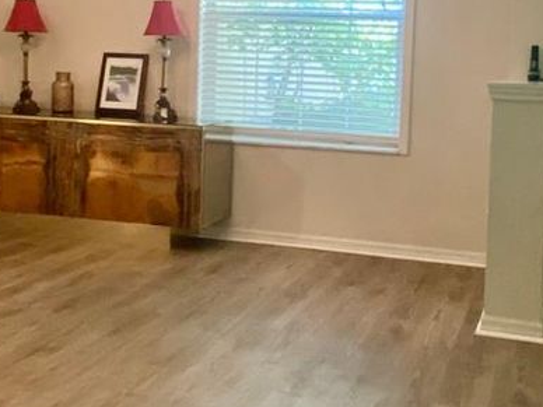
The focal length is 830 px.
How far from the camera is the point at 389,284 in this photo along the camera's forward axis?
14.4 ft

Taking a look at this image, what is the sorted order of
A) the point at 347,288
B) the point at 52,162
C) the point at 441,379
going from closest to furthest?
the point at 441,379
the point at 347,288
the point at 52,162

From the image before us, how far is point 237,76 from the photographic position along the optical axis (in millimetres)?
5154

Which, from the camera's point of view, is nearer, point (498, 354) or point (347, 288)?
point (498, 354)

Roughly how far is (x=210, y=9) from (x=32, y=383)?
2.88 metres

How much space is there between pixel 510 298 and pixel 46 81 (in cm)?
344

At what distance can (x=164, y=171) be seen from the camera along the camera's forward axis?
4.84m

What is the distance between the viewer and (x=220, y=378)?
308cm

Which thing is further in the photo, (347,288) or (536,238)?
(347,288)

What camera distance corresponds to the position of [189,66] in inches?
205

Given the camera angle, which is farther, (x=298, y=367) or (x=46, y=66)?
(x=46, y=66)

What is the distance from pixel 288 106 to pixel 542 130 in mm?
1954

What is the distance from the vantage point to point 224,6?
511 cm

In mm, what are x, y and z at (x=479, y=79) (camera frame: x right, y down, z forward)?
(1198, -720, 4679)

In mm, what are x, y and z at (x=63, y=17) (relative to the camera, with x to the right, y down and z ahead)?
(-1386, -1246, 5444)

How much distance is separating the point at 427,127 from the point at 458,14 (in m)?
0.68

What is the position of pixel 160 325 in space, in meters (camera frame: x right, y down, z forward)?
(-0.48, 0.52, 3.65)

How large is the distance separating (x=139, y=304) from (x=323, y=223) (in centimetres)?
153

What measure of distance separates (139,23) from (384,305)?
2.50 meters

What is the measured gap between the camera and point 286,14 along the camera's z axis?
16.3ft

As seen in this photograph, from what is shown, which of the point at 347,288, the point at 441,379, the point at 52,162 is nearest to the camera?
the point at 441,379

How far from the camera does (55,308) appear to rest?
3833 millimetres

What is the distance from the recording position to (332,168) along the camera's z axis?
5.02m
